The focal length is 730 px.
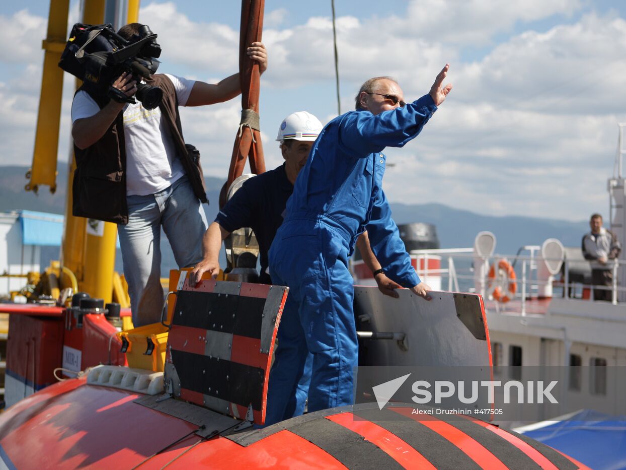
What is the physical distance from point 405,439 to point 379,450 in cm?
15

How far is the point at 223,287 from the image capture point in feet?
9.96

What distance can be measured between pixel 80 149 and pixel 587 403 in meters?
13.4

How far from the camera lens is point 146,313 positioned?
457 cm

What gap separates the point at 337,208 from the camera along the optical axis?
320 cm

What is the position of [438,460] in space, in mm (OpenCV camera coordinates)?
(440, 789, 2556)

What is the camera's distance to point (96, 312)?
16.4ft

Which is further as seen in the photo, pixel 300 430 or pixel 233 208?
pixel 233 208

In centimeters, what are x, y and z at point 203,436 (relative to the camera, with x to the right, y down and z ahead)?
(-42, 77, 279)

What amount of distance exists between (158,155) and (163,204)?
0.30 meters

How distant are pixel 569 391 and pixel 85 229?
12.1 meters

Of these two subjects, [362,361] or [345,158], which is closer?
[345,158]

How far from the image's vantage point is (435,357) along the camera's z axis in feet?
11.0

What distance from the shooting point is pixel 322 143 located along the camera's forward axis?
3242 mm

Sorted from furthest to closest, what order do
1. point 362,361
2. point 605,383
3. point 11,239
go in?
1. point 11,239
2. point 605,383
3. point 362,361

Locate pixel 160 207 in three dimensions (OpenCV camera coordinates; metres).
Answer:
(-0.93, -0.17, 4.50)

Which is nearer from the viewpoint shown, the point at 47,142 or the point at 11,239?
the point at 47,142

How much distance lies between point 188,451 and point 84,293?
9.22 ft

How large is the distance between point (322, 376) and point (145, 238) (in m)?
1.87

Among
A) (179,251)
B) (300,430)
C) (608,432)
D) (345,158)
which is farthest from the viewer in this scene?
(608,432)

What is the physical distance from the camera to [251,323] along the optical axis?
109 inches

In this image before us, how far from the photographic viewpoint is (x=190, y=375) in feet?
10.4

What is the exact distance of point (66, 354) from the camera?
5.26m
